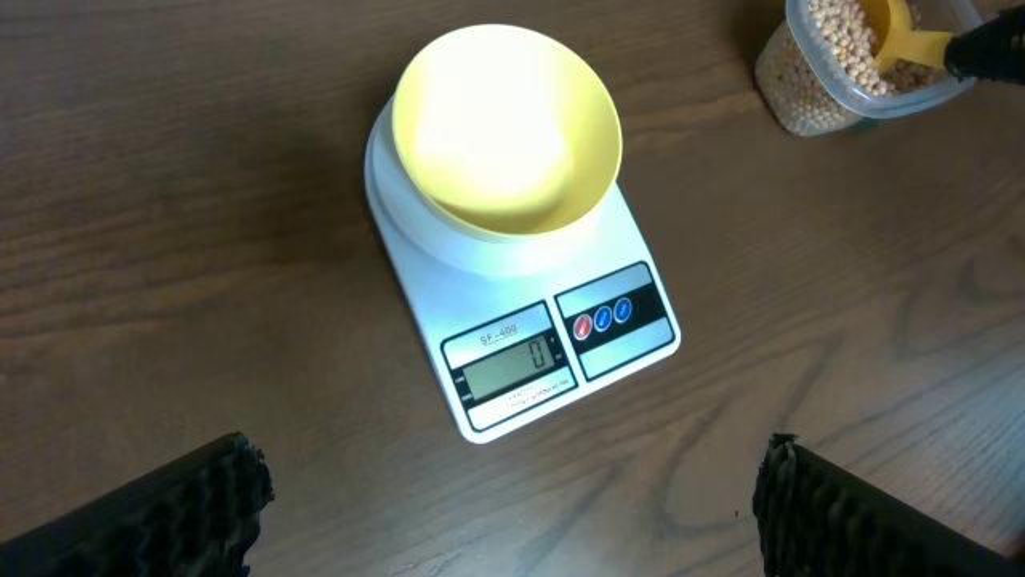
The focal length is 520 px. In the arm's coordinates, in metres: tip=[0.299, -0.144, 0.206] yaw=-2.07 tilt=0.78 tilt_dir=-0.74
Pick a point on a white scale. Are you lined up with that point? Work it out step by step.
White scale: at (546, 319)
Where the gripper would land if it went straight down: (427, 455)
Gap right in the picture ≈ 0.063 m
Gap up in the picture ≈ 0.077 m
Picture right, in the arm's axes = (cos(yaw), sin(yaw)) = (cos(-2.07), sin(-2.07)) = (-0.479, -0.878)
Picture up, in the arm's axes = (-sin(yaw), cos(yaw)) = (0.878, -0.479)
Move = gap right × picture right + gap up × picture up = 0.063 × (-0.479, -0.878) + 0.077 × (0.878, -0.479) = (0.037, -0.092) m
Goal = tip + move = (0.299, -0.144) + (0.037, -0.092) = (0.336, -0.236) m
Length of the move = √(0.037² + (-0.092)²) = 0.099 m
Lined up (within 0.02 m)? 0.099 ≥ 0.02, so no
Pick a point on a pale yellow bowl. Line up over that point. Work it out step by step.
Pale yellow bowl: at (503, 112)
Where the gripper would land if it went straight down: (427, 455)
Gap right in the picture ≈ 0.029 m
Gap up in the picture ≈ 0.192 m
Picture right, in the arm's axes = (cos(yaw), sin(yaw)) = (cos(-2.07), sin(-2.07)) = (-0.479, -0.878)
Picture up, in the arm's axes = (-sin(yaw), cos(yaw)) = (0.878, -0.479)
Move = gap right × picture right + gap up × picture up = 0.029 × (-0.479, -0.878) + 0.192 × (0.878, -0.479) = (0.155, -0.117) m
Goal = tip + move = (0.299, -0.144) + (0.155, -0.117) = (0.454, -0.261) m
Length of the move = √(0.155² + (-0.117)²) = 0.194 m
Lined up before moving (within 0.02 m)? 0.194 ≥ 0.02, so no
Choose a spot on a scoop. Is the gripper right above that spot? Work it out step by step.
Scoop: at (905, 45)
Where the gripper would land if it went straight down: (427, 455)
Gap right in the picture ≈ 0.283 m
Gap up in the picture ≈ 0.254 m
Picture right, in the arm's axes = (cos(yaw), sin(yaw)) = (cos(-2.07), sin(-2.07)) = (-0.479, -0.878)
Picture up, in the arm's axes = (-sin(yaw), cos(yaw)) = (0.878, -0.479)
Move = gap right × picture right + gap up × picture up = 0.283 × (-0.479, -0.878) + 0.254 × (0.878, -0.479) = (0.087, -0.370) m
Goal = tip + move = (0.299, -0.144) + (0.087, -0.370) = (0.386, -0.514) m
Length of the move = √(0.087² + (-0.370)²) = 0.380 m
Lined up (within 0.02 m)? 0.380 ≥ 0.02, so no
